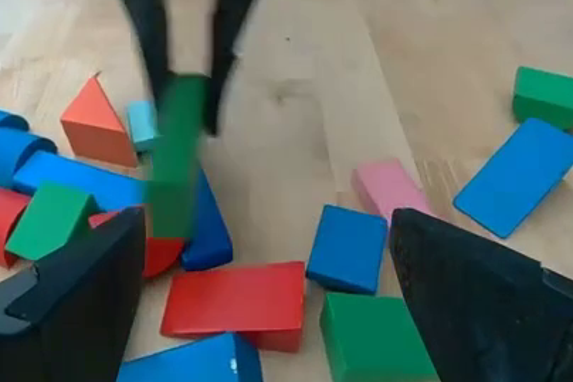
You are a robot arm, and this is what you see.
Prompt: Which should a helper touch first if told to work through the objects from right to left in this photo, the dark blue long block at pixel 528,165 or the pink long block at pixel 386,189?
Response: the dark blue long block

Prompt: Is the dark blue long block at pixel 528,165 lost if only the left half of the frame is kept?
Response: yes

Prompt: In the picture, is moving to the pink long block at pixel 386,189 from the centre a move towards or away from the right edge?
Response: towards

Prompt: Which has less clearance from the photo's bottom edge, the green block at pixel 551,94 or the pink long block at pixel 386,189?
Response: the pink long block

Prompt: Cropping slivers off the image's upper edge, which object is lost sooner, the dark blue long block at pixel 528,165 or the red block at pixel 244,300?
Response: the dark blue long block

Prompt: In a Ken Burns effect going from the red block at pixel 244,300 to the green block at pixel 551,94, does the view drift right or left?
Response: right

